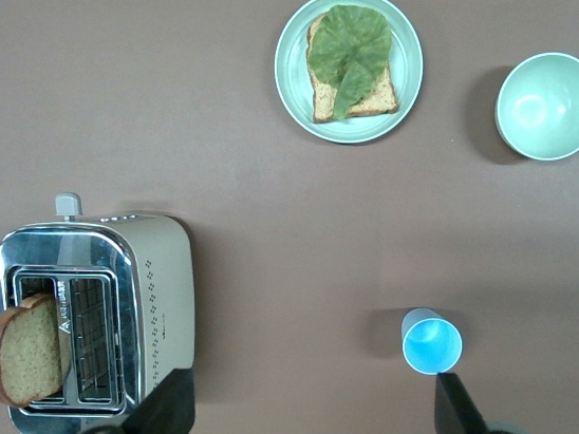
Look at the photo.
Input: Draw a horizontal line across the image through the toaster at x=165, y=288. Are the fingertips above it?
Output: No.
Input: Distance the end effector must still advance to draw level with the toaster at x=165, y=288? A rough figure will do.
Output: 13 in.
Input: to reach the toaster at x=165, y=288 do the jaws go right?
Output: No.
